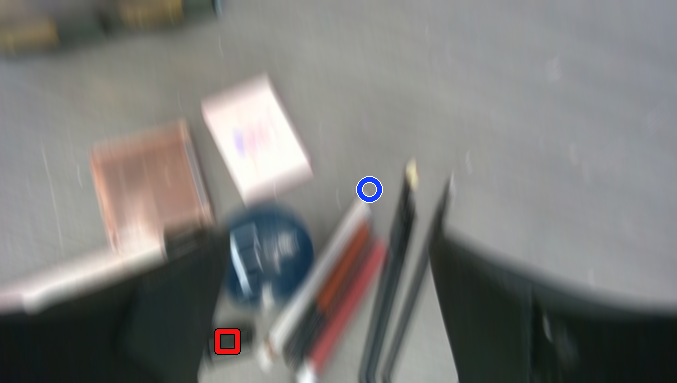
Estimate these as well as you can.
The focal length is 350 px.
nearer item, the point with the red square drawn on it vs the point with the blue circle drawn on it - the point with the red square drawn on it
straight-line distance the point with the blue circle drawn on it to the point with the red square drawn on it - 13.7 centimeters
